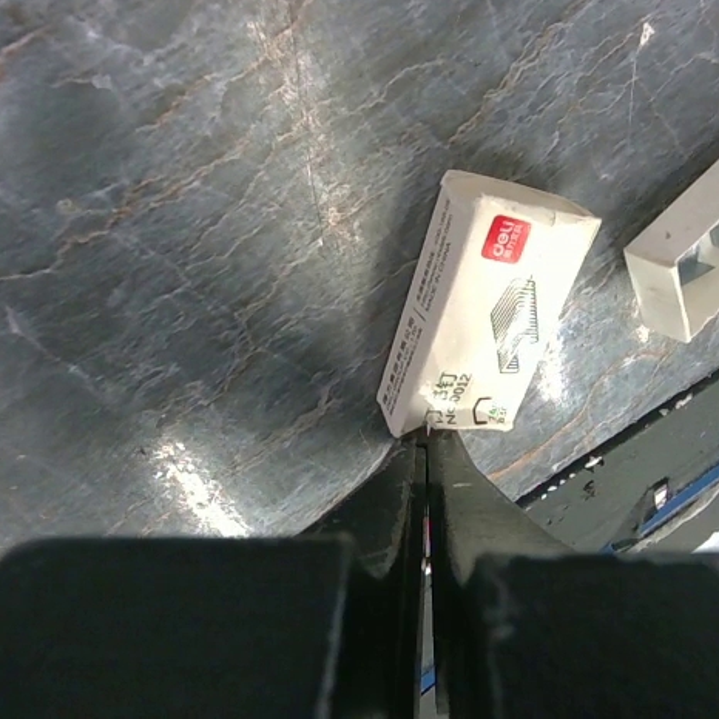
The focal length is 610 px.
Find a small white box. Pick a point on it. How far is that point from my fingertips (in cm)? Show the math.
Where the fingertips would meet: pixel (426, 430), depth ≈ 14.9 cm
Small white box: pixel (506, 247), depth ≈ 11.3 cm
Ahead = object depth − fingertip depth = 11.3 − 14.9 = -3.6 cm
Right of the fingertips ≈ 1.5 cm
Down from the fingertips ≈ -3.9 cm
Distance = √(ahead² + right² + down²) = √((-3.6)² + 1.5² + (-3.9)²) = 5.5 cm
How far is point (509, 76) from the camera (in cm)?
11.4
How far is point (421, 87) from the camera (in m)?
0.106
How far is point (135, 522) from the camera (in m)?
0.123
